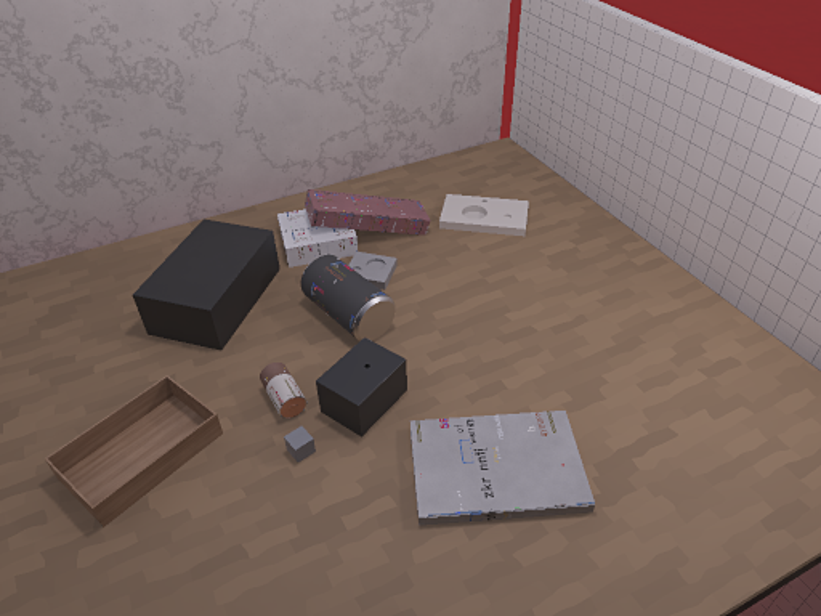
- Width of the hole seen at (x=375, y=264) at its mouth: 27 mm
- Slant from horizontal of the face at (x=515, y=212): 1 deg
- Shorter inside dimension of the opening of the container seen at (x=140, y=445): 86 mm
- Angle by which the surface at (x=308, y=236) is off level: 2 deg
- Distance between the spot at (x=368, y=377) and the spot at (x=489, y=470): 162 mm
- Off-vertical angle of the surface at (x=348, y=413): 0 deg
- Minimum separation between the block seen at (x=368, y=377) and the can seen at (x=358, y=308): 31 mm
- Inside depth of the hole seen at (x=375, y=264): 5 mm
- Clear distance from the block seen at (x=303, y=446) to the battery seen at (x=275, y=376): 32 mm
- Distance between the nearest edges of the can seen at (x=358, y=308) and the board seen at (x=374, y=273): 9 mm
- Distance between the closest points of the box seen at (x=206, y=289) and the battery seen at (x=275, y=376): 87 mm
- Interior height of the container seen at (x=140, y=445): 31 mm
